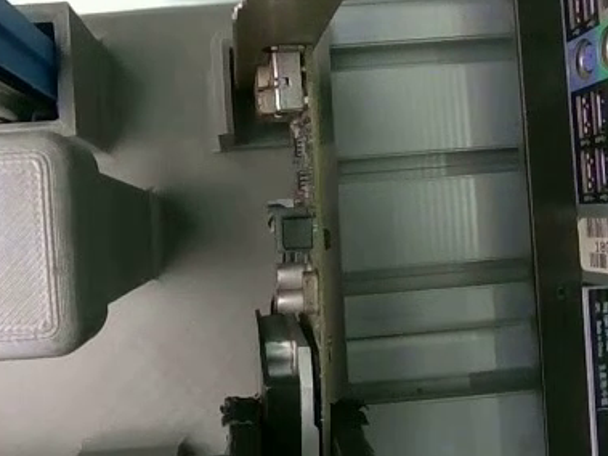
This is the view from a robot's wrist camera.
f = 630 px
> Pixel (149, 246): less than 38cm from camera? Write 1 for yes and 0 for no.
1
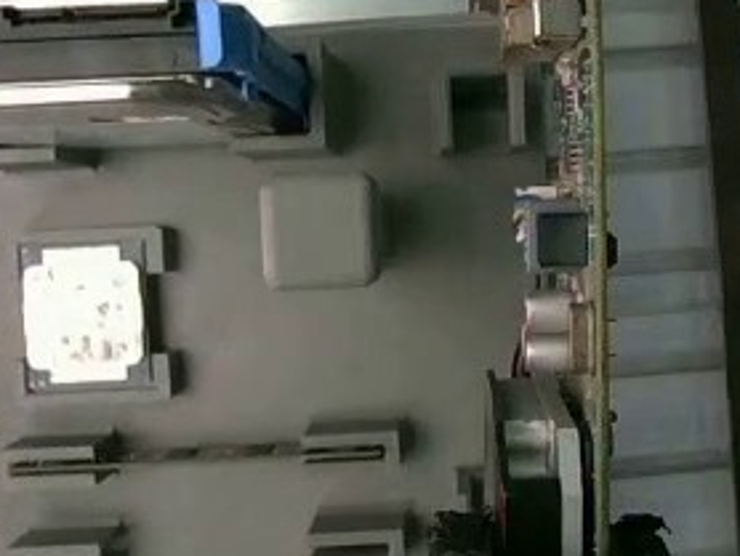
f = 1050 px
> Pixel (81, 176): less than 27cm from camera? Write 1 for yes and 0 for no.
0
